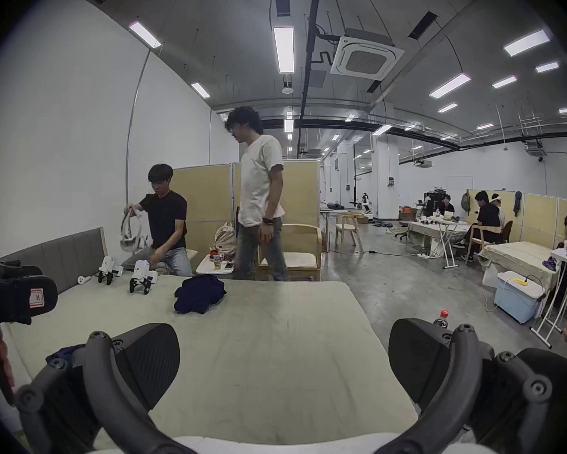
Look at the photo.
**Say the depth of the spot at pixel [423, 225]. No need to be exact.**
Roughly 3.2 m.

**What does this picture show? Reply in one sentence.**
Two people are near a large, pale padded surface in a big indoor workspace, with black gripper parts in the foreground and more people working at tables in the background.

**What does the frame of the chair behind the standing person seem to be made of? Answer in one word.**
Wood

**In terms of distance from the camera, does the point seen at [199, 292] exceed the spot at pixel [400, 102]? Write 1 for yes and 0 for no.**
0

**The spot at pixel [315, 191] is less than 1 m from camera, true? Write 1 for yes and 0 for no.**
0

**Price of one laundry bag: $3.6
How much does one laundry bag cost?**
One laundry bag costs $3.6.

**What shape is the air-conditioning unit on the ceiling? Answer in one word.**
Square

